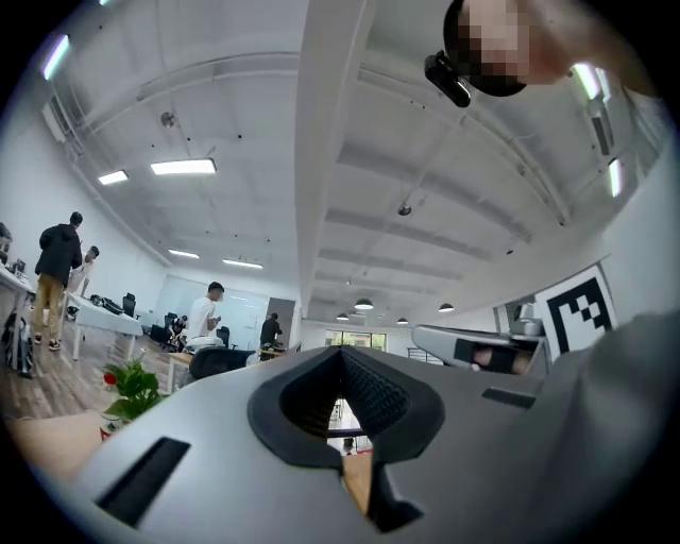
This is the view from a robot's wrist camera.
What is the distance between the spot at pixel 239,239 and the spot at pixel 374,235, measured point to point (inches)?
~158.5 in.

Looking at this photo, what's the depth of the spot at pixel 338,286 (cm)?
~655.1 cm.

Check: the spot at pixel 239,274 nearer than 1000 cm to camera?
Yes.

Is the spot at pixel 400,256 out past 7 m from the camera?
No.

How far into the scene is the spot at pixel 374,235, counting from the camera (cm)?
~404.0 cm.

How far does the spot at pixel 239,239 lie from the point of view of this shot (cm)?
~449.9 cm.

